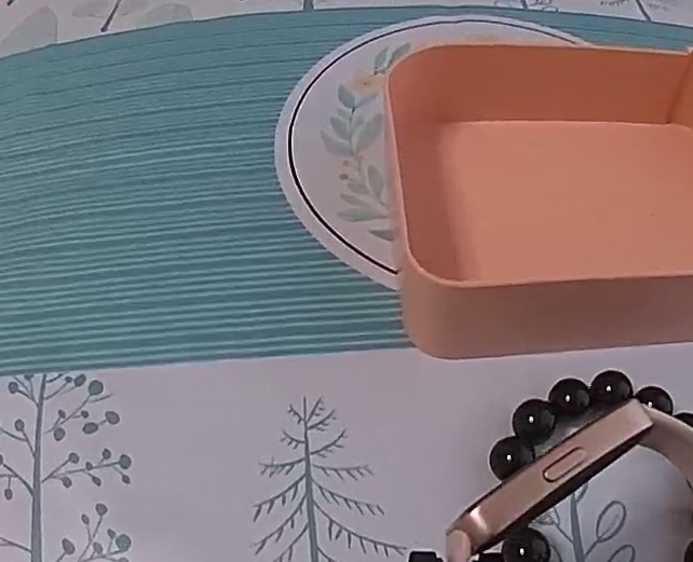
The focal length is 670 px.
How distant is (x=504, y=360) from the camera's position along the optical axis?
234 mm

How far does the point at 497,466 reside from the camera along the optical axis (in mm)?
202

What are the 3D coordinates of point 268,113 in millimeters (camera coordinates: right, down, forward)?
(-40, -82, 319)

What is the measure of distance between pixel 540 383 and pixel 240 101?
0.668 feet

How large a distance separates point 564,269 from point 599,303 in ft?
0.158

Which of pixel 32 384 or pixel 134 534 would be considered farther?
pixel 32 384

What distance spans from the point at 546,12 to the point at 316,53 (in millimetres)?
143

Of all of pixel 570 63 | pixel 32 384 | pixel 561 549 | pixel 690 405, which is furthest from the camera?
pixel 570 63

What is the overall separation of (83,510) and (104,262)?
4.21 inches

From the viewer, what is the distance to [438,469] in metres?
0.212

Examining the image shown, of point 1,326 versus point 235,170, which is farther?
point 235,170

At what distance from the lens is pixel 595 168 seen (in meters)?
0.288

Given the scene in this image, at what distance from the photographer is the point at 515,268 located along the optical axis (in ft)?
0.843

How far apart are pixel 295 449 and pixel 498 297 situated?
0.277 ft

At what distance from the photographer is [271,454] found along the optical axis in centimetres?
21.8

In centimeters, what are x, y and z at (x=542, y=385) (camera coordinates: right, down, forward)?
(7.0, 3.7, 22.8)

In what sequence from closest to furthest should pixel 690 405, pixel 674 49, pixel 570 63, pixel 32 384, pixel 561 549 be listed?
pixel 561 549 < pixel 690 405 < pixel 32 384 < pixel 570 63 < pixel 674 49

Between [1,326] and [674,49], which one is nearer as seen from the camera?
[1,326]

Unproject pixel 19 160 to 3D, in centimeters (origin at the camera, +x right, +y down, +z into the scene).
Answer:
(-17.3, -6.8, 31.8)

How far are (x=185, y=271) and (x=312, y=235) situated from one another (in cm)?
5.4

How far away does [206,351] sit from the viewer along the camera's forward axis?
24.3 cm

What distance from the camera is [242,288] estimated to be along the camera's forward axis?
0.849ft

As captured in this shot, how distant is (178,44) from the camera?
0.363 meters
